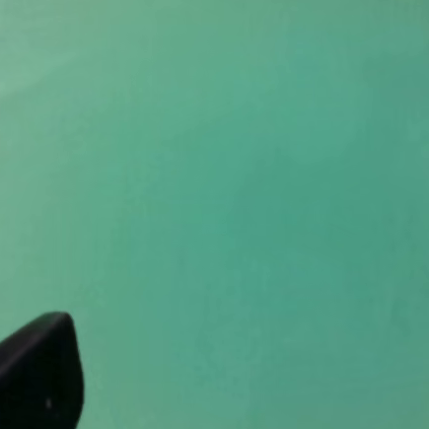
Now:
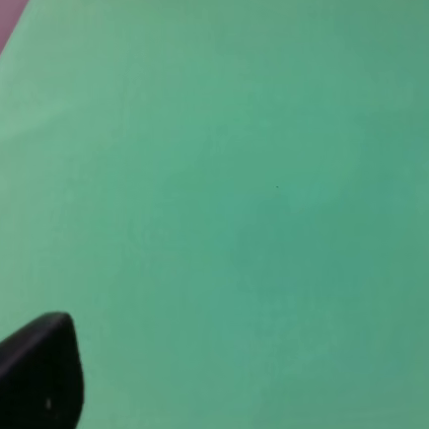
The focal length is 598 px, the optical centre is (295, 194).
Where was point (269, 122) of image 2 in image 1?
[270, 83]
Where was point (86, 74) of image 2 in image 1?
[78, 31]
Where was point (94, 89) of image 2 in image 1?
[86, 47]
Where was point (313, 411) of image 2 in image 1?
[314, 382]
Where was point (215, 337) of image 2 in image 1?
[215, 307]
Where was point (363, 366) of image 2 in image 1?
[365, 336]
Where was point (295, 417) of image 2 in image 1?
[296, 387]
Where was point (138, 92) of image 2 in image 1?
[133, 50]
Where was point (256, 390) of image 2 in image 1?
[257, 360]
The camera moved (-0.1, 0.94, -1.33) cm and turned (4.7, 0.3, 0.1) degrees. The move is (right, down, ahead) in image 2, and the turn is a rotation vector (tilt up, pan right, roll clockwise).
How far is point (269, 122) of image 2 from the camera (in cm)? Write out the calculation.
In image 1: (270, 83)
Lens distortion: small
Corrected for the turn = (270, 83) rotated by (-4.7, -0.3, -0.1) degrees = (267, 133)
Disparity in y = 133 - 122 = 11 px
Pixels from centre = 133 - 194 = -61 px
Depth = (focal length * move down - pixels from centre * move ahead) / disparity = (598 * 0.94 - (-61) * (-1.33)) / 11 = (562.12 - 81.13) / 11 = 480.99 / 11 = 43.7 cm
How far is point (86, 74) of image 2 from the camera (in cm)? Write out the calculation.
In image 1: (78, 31)
Lens distortion: small
Corrected for the turn = (78, 31) rotated by (-4.7, -0.3, -0.1) degrees = (78, 83)
Disparity in y = 83 - 74 = 9 px, too small to triangulate
Estimated depth ~ 45.0 cm
